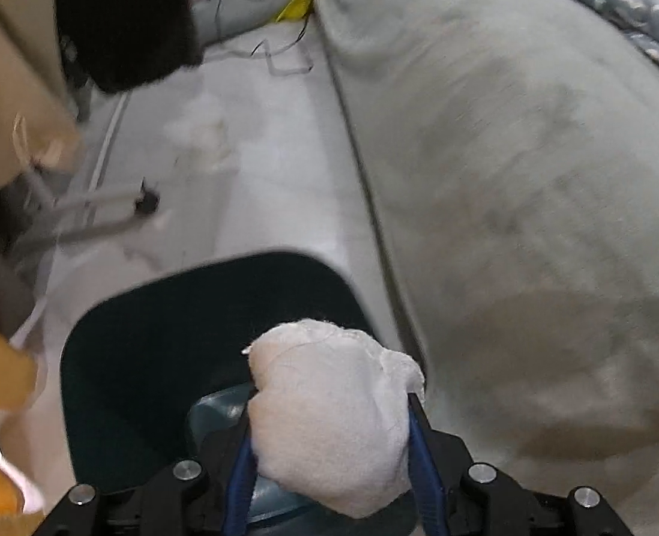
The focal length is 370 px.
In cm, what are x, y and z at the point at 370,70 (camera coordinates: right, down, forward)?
(6.7, -33.7, 56.2)

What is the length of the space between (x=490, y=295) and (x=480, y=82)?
19.8 centimetres

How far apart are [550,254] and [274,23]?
1270 mm

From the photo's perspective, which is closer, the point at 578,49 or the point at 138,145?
the point at 578,49

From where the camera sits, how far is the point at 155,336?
0.286 m

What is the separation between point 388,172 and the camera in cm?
49.2

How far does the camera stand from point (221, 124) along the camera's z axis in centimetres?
76.7

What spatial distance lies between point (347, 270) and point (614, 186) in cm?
45.2

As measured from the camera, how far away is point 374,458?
0.283ft

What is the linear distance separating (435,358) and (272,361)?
314 mm

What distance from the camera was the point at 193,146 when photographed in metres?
0.722

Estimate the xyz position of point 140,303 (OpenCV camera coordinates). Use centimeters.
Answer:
(-13.9, 2.3, 24.6)

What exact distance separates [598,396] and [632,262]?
8.1 cm

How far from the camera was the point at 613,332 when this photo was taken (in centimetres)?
16.5

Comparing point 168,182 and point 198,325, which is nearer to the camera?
point 198,325

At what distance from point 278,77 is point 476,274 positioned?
835mm

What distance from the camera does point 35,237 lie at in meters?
0.566

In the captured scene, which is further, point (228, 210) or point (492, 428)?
point (228, 210)

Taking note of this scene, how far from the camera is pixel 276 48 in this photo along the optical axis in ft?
3.210

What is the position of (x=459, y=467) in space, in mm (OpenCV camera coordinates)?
(31, 47, 75)

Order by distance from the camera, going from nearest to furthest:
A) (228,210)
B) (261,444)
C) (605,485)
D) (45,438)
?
1. (261,444)
2. (605,485)
3. (45,438)
4. (228,210)

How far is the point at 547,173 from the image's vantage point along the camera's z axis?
0.734ft

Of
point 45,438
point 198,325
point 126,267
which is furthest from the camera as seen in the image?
point 126,267
